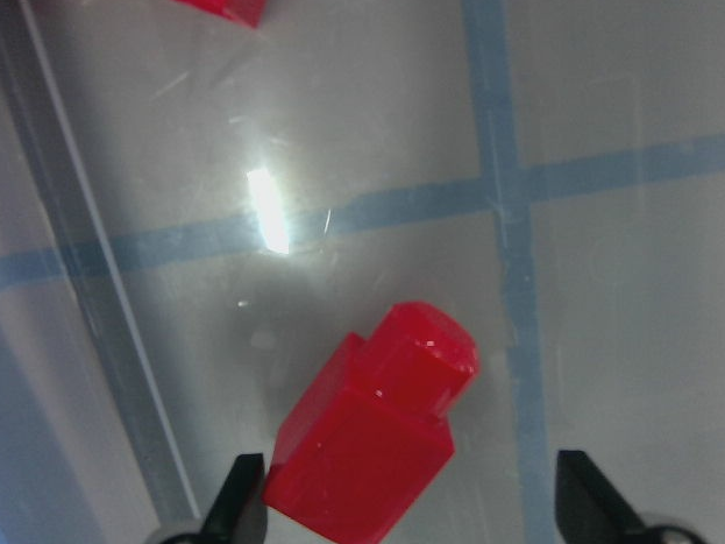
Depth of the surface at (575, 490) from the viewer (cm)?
13.3cm
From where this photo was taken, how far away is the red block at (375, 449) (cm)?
12.5cm
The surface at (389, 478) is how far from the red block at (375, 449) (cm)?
0.8cm
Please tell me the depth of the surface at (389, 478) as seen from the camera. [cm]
12.6cm
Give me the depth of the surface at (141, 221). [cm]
14.2cm
